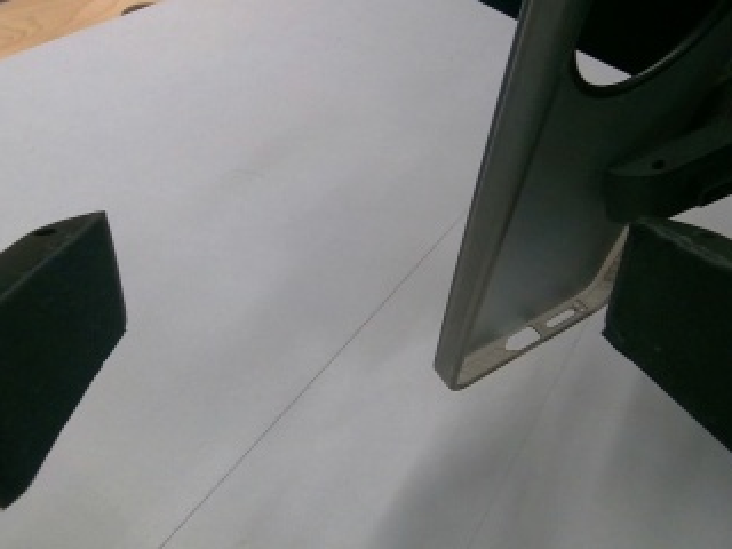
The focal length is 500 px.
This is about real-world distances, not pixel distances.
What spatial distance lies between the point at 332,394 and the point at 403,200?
5.37 inches

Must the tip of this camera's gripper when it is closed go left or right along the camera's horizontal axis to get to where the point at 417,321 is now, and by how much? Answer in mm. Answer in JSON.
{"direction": "right", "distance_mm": 29}

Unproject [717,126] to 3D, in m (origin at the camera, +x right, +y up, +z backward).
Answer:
(0.091, 0.038, -0.134)

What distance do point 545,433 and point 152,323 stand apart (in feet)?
0.630

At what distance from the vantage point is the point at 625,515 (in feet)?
0.733

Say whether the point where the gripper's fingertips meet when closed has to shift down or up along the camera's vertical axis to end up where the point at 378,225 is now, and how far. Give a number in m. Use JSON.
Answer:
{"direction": "up", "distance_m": 0.024}

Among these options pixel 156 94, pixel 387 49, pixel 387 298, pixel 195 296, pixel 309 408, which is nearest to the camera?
pixel 309 408

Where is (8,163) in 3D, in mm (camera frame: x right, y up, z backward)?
(-200, 62, -264)

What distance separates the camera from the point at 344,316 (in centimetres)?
25.3

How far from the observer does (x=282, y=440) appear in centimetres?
21.0

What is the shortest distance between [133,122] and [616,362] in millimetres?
315

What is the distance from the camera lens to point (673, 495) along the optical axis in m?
0.234

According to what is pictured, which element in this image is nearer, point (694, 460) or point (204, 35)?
point (694, 460)

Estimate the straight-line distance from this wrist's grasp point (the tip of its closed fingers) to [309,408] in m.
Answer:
0.132

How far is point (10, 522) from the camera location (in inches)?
6.71

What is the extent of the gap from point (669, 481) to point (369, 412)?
0.144 metres

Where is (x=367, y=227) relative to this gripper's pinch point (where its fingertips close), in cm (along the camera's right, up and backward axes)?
(0.3, 2.3, -18.4)

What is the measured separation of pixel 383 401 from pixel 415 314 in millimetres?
53

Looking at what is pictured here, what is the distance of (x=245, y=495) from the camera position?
0.636 ft

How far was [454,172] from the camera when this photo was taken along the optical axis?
1.101 ft

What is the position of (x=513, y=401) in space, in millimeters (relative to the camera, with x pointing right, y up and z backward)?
(71, -62, -245)

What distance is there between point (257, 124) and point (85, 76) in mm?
120

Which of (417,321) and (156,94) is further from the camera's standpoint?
(156,94)

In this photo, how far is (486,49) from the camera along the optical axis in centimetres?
44.3

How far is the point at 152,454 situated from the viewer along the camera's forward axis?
19.5cm

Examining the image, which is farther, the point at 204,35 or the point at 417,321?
the point at 204,35

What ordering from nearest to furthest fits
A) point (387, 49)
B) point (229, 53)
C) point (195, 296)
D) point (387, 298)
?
point (195, 296) → point (387, 298) → point (229, 53) → point (387, 49)
